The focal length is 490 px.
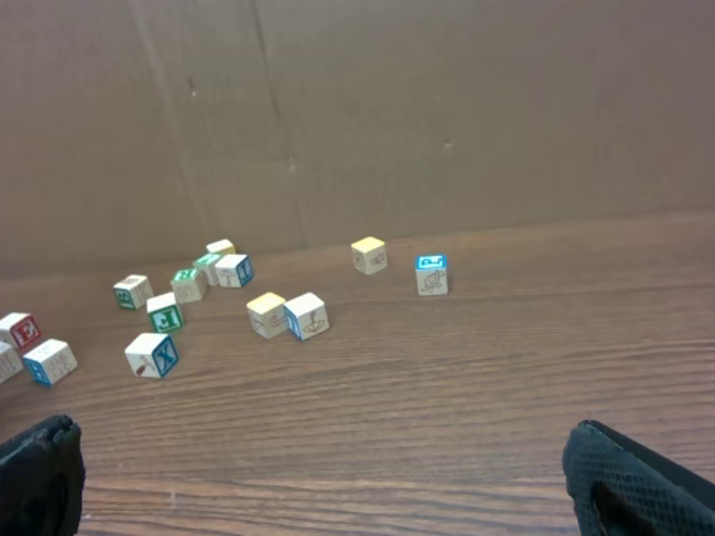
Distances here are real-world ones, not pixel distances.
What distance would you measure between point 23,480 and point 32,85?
27.66 inches

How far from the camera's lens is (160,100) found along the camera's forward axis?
23.20 inches

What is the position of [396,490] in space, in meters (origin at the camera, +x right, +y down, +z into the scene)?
(0.024, 0.136, 0.295)

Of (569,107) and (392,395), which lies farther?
(569,107)

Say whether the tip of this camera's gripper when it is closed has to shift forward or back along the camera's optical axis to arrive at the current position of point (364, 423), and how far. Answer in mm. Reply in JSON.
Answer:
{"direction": "forward", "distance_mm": 254}

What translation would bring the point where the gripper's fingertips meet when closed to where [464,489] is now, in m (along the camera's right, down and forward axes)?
(0.068, 0.097, 0.195)

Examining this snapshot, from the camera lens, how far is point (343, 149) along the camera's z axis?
0.592 metres

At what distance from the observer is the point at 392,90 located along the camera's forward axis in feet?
1.819

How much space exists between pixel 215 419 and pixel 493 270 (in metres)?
0.316

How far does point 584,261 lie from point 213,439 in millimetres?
396

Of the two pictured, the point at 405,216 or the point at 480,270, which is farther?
the point at 405,216

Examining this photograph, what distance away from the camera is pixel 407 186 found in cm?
60.6

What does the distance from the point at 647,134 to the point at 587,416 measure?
37.4 cm

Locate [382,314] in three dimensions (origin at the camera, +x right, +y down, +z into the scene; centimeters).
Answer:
(2.3, 4.6, 47.5)

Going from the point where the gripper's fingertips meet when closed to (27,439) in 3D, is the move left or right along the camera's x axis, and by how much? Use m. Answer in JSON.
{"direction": "left", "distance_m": 0.050}

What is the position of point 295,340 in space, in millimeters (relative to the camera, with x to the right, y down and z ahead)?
(-59, 68, 457)

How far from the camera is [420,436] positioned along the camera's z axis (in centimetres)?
33.0

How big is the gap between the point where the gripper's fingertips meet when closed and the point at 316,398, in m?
0.296

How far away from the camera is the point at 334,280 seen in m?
0.556

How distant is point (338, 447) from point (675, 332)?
0.275m

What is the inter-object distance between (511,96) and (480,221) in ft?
0.499

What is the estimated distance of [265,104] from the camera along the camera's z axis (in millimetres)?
577

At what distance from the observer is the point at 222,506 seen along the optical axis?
0.302m

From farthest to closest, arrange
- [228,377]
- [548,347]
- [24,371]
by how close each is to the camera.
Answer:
[24,371] > [228,377] > [548,347]

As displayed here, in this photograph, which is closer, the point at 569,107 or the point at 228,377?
the point at 228,377

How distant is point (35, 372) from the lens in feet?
1.484

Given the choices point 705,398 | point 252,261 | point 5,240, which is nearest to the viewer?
point 705,398
